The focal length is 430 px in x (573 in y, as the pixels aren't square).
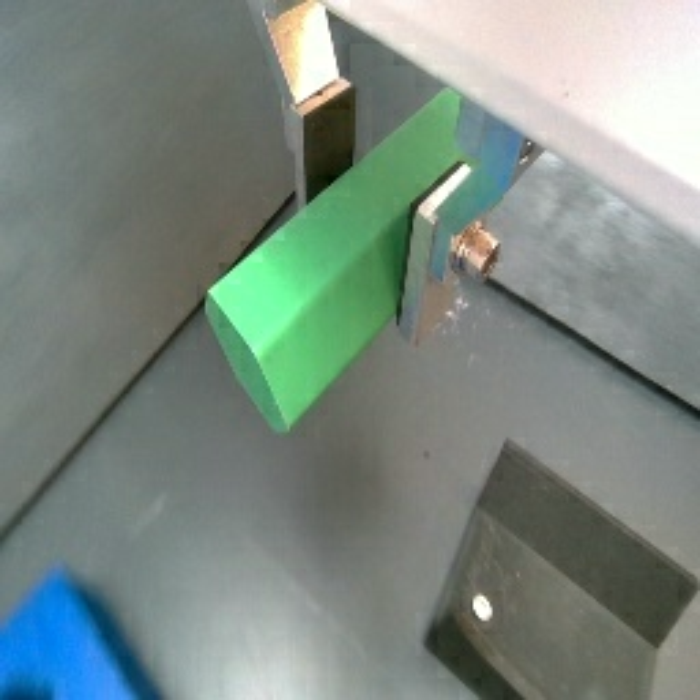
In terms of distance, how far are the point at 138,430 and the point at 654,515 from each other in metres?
0.37

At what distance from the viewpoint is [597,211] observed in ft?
1.11

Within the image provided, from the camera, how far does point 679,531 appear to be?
0.29 metres

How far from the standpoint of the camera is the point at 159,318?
13.24 inches

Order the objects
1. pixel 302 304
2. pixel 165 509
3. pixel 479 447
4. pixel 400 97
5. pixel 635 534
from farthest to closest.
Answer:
pixel 400 97
pixel 479 447
pixel 165 509
pixel 635 534
pixel 302 304

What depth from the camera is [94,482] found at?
0.971ft

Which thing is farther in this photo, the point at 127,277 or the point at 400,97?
the point at 400,97

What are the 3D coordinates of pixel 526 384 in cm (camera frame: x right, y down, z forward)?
(14.7, 1.9, 33.9)

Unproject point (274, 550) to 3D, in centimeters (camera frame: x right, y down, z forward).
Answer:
(-4.4, 9.7, 28.0)

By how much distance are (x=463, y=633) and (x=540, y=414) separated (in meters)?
0.17

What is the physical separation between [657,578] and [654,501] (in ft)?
0.22

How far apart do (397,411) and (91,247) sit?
0.787 feet

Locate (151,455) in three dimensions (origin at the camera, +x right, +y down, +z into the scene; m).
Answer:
(-0.136, 0.055, 0.306)

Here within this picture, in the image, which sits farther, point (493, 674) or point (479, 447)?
point (479, 447)

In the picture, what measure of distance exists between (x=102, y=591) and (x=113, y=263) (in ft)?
0.56

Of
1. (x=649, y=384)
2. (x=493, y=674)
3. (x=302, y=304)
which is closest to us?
(x=302, y=304)

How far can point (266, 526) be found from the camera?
0.941 feet

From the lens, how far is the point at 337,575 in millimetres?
274

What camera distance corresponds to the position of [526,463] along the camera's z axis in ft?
0.90

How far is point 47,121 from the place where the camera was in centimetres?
28.6

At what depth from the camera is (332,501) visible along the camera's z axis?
0.29 m

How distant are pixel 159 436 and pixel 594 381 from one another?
0.34m

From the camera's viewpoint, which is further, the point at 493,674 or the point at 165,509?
the point at 165,509
